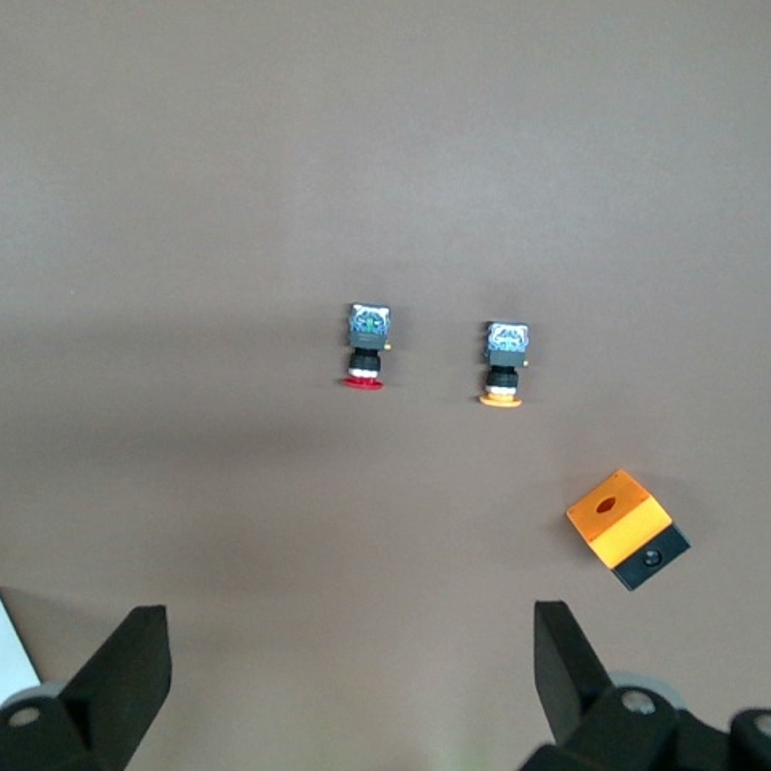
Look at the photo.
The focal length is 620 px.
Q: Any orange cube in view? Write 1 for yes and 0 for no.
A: 1
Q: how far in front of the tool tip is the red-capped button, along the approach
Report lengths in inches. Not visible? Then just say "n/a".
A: Approx. 16.0in.
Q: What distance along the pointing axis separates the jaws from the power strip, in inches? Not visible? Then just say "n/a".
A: n/a
